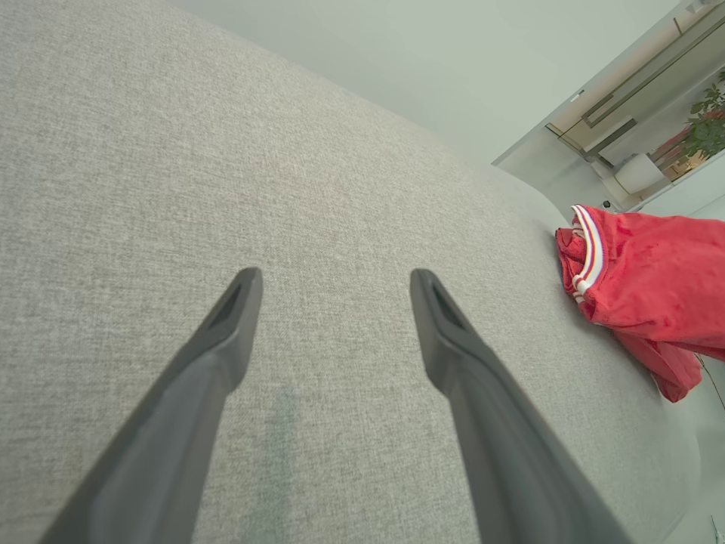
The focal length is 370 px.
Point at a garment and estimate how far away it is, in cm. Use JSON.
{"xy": [679, 287], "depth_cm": 35.7}
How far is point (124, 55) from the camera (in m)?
0.20
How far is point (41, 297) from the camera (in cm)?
11.8
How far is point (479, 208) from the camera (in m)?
0.37
